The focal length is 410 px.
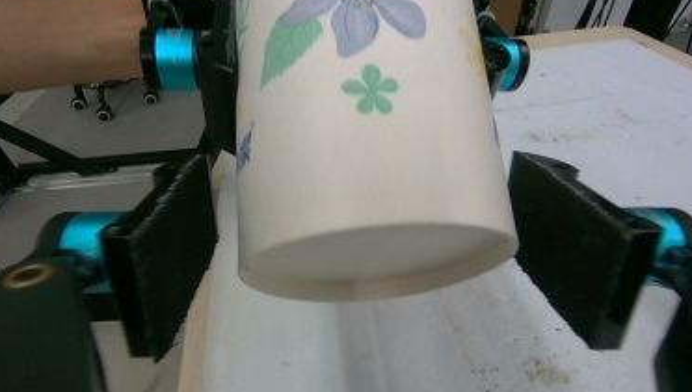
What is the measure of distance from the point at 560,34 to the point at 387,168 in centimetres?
61.7

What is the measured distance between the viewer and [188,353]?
0.220 metres

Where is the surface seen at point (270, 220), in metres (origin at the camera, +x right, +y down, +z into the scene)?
(-0.013, 0.004, 0.067)

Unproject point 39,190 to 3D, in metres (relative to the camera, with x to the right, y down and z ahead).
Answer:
(-1.081, -0.020, 1.368)

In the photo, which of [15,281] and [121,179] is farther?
[121,179]

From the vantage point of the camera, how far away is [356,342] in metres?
0.223

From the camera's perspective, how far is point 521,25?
6.285ft

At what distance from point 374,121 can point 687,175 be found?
0.362 m

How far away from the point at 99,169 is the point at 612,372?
5.273 feet

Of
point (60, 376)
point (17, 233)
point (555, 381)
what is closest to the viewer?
point (60, 376)

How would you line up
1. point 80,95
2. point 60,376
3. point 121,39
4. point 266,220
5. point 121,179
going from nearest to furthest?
1. point 60,376
2. point 266,220
3. point 121,39
4. point 121,179
5. point 80,95

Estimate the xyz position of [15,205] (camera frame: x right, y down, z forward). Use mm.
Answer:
(-1125, 31, 1315)

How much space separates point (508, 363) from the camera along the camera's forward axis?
21.2 cm

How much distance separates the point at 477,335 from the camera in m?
0.224

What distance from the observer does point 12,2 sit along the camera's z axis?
234 millimetres

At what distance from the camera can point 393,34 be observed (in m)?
0.070

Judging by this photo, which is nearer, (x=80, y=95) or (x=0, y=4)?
(x=0, y=4)

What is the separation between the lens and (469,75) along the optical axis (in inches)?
3.01

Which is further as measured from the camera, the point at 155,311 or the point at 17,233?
the point at 17,233

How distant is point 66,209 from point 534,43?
140.9 cm

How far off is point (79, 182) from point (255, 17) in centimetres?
161.0

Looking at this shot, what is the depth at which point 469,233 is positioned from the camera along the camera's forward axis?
0.070 meters
